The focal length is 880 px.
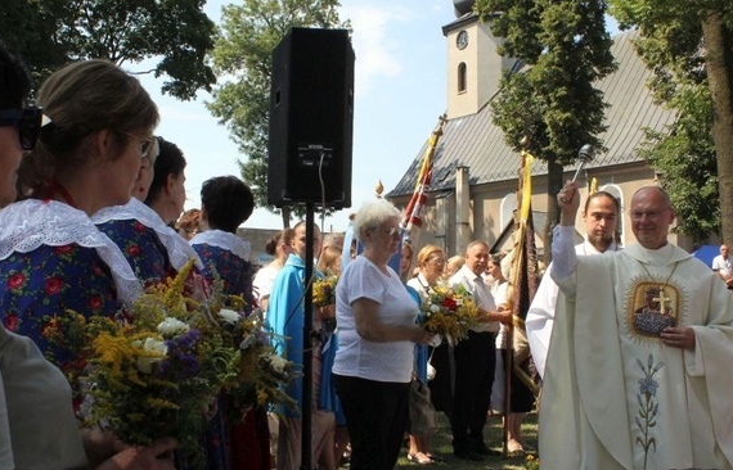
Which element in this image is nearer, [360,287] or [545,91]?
[360,287]

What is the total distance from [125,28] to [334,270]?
22.6m

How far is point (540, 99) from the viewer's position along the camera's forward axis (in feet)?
97.3

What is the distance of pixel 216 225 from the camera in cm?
466

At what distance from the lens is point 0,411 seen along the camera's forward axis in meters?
1.24

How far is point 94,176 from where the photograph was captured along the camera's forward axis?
235 cm

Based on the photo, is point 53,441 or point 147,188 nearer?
point 53,441

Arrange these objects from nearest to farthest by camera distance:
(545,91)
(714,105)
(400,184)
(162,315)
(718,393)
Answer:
(162,315) < (718,393) < (714,105) < (545,91) < (400,184)

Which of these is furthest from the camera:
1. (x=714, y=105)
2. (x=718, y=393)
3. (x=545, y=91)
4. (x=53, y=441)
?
(x=545, y=91)

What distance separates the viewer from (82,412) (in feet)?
5.92

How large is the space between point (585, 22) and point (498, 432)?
2173 cm

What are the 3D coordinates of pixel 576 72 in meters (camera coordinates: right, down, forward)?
(7.06, -5.46, 29.38)

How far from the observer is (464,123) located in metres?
56.1

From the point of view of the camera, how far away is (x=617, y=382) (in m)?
5.11

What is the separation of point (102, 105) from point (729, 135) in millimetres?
18421

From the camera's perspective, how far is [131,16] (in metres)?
28.7

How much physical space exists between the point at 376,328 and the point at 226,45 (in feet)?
127

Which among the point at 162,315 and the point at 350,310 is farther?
the point at 350,310

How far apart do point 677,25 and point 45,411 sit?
18565 mm

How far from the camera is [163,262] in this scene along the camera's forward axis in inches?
109

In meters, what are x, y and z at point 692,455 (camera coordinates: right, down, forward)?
(1.86, 1.26, 5.01)

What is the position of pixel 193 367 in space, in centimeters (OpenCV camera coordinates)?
(-36, 27, 183)

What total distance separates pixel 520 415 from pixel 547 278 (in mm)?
3643
